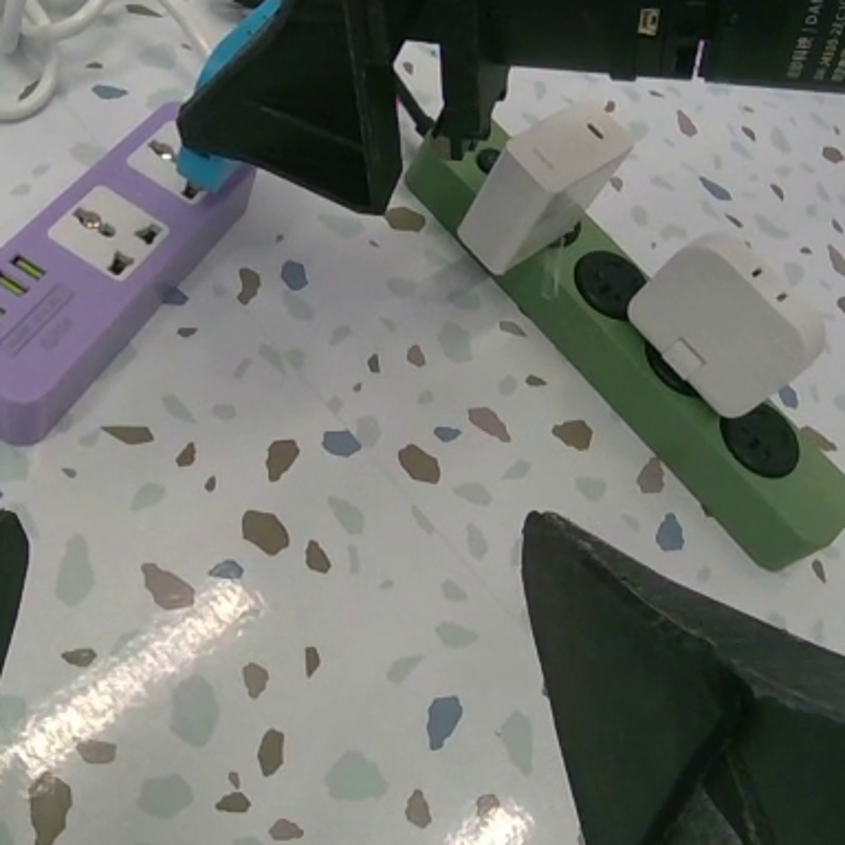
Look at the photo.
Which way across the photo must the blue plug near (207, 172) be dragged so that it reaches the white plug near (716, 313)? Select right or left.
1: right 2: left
1: right
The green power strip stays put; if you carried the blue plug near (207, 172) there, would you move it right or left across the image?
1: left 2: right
2: right
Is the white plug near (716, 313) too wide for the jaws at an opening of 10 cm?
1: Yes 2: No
2: No
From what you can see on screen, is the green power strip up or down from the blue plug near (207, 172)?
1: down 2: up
1: down
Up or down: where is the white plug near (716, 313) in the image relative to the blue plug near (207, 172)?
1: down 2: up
1: down
